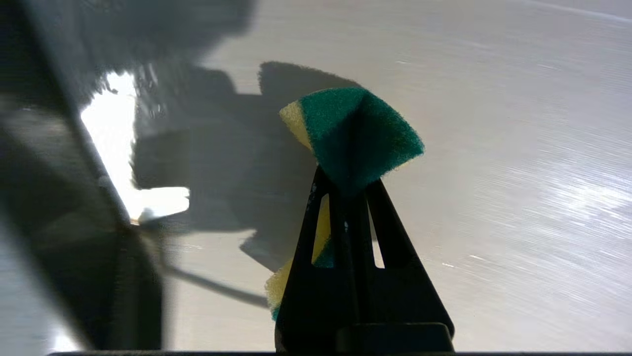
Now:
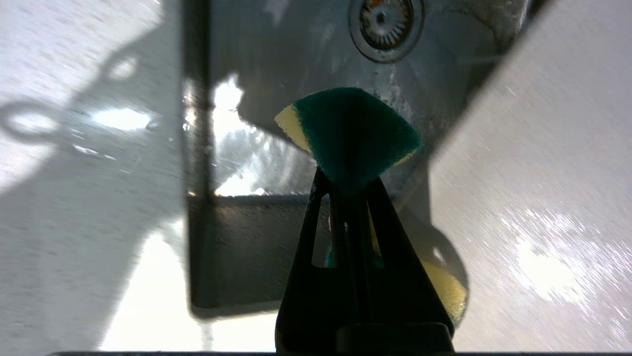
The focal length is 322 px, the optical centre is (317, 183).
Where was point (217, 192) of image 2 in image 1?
[135, 222]
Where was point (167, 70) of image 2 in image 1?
out of view
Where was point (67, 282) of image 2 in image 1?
out of view
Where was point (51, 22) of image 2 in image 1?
out of view
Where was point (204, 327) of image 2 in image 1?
out of view
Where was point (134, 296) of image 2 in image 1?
out of view
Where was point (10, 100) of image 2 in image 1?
out of view
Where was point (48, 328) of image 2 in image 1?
out of view
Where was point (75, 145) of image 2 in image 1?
out of view
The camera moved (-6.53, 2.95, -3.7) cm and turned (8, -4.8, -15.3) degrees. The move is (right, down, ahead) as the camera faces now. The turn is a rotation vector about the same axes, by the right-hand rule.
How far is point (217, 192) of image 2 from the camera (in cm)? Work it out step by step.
Same point in image 1: (135, 222)
Lens distortion: small
Without the rotation = (135, 222) rotated by (-8, 4.8, 15.3) degrees = (157, 220)
Shift in x = 157 − 217 = -60 px
Pixels from centre = 157 − 317 = -160 px
Depth = (focal length × move right − pixels from centre × move ahead) ÷ shift = (322 × (-6.53) − (-160) × (-3.7)) ÷ (-60) = (-2102.66 − 592) ÷ (-60) = -2694.66 ÷ (-60) = 44.9 cm
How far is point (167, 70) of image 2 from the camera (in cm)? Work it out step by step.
Same point in image 1: out of view, so can't triangulate
Estimated depth ≈ 19.4 cm
